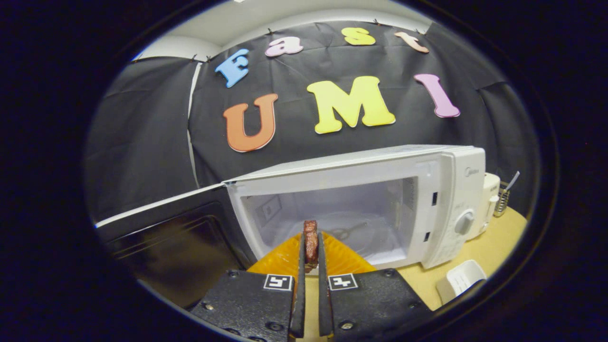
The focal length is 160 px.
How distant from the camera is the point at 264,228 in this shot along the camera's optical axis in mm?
285

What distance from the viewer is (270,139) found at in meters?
0.660

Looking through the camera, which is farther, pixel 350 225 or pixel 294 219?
pixel 294 219

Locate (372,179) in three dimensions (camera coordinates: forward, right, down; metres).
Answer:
(0.183, 0.085, 0.007)

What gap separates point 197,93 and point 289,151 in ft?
2.519

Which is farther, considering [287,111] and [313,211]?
[287,111]

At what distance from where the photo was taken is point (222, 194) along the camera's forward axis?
8.32 inches

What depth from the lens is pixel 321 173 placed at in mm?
199

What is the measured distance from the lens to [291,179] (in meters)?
0.210

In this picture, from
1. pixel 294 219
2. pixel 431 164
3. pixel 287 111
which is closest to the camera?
pixel 431 164

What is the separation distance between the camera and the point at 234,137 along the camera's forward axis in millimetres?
682

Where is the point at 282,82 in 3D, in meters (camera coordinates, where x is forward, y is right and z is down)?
(0.615, -0.114, -0.506)

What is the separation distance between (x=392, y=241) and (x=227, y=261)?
0.327 m

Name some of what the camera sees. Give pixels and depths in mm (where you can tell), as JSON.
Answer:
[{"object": "food", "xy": [310, 240], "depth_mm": 122}, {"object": "microwave oven", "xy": [361, 204]}]

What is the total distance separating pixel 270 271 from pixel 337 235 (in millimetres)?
309

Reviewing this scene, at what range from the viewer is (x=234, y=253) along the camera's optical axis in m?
0.200

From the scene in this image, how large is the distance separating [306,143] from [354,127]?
0.708 feet

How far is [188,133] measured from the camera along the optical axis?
27.03 inches
